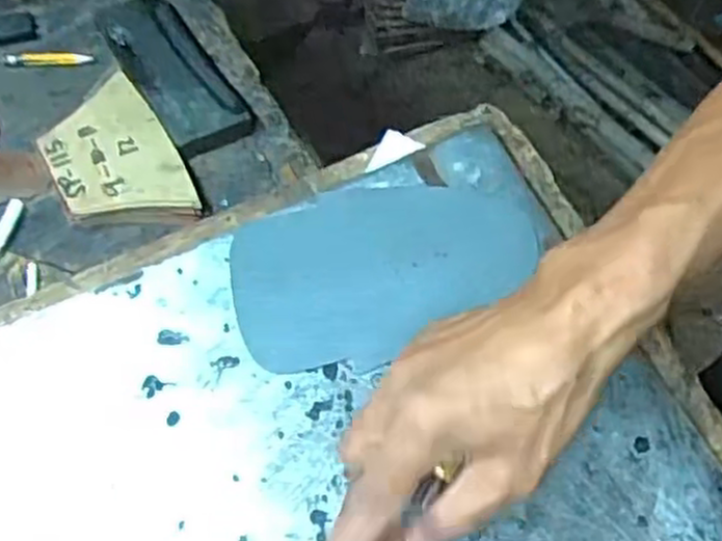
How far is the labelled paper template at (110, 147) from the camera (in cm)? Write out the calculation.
Edge pixels: (107, 78), (195, 220)
Actual size across the line of sight: about 10.6 cm
Apparent size = sqrt((195 - 107)^2 + (220 - 78)^2) = 167 px
Focal length: about 810 px
Distance = focal length * actual size / apparent size = 810 * 10.6 / 167 = 51.4 cm
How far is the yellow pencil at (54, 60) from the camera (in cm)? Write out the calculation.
Edge pixels: (3, 60), (95, 59)
Actual size across the line of sight: about 6.4 cm
Apparent size = sqrt((95 - 3)^2 + (60 - 59)^2) = 92 px
Distance = focal length * actual size / apparent size = 810 * 6.4 / 92 = 56.3 cm
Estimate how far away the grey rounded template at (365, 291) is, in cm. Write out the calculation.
Edge pixels: (238, 328), (529, 217)
Actual size across the line of sight: about 16.9 cm
Apparent size = sqrt((529 - 238)^2 + (328 - 217)^2) = 311 px
Distance = focal length * actual size / apparent size = 810 * 16.9 / 311 = 44.0 cm
